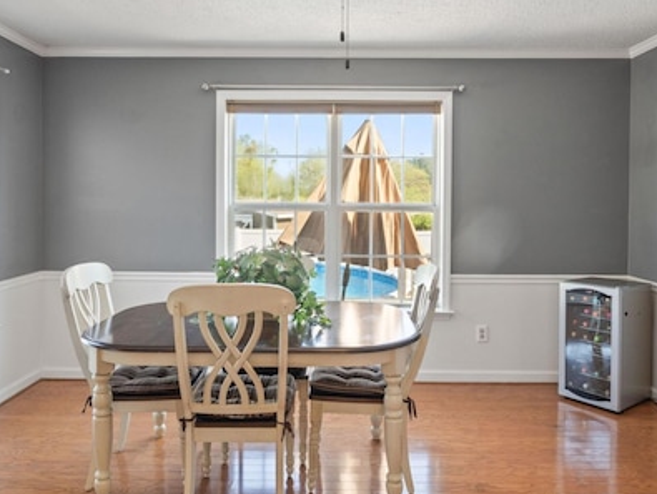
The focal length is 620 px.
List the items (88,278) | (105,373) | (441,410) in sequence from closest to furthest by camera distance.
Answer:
(105,373), (88,278), (441,410)

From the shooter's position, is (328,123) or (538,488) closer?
(538,488)

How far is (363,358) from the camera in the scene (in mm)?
2459

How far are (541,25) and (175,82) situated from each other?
2531mm

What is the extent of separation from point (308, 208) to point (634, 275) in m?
2.38

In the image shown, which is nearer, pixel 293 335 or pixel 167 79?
pixel 293 335

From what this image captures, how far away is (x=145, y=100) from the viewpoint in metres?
4.48

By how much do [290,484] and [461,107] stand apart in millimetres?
2850

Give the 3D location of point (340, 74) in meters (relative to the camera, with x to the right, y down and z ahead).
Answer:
(0.08, -1.26, 4.48)

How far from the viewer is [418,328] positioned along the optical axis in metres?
2.81

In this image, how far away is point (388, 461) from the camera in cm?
260

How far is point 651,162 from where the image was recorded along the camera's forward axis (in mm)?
4181

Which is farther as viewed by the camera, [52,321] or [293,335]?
[52,321]

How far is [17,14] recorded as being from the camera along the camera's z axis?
364 cm

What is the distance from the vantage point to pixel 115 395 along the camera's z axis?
106 inches

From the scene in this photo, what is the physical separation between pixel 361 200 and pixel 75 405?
2347mm

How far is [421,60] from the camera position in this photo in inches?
176

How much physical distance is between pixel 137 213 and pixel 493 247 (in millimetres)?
2602

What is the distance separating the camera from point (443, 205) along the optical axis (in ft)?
14.9

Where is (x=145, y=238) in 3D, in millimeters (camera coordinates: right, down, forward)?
(-1334, -66, 4563)

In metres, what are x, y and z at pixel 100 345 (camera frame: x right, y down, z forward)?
(-0.89, 0.38, 2.48)

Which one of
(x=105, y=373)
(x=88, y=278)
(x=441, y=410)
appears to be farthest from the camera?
(x=441, y=410)

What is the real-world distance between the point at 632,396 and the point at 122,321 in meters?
3.12
